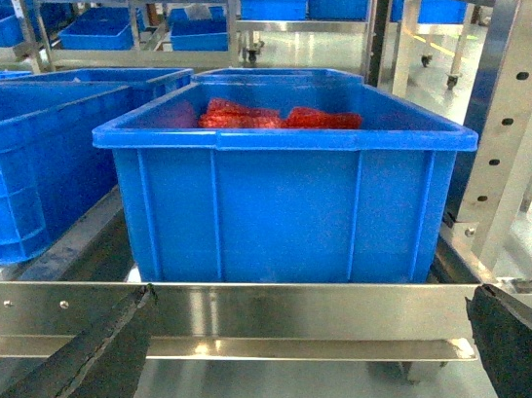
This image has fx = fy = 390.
Q: Give me the fingertip distance to the blue bin at [225, 204]. A rough figure will do.
A: 275 mm
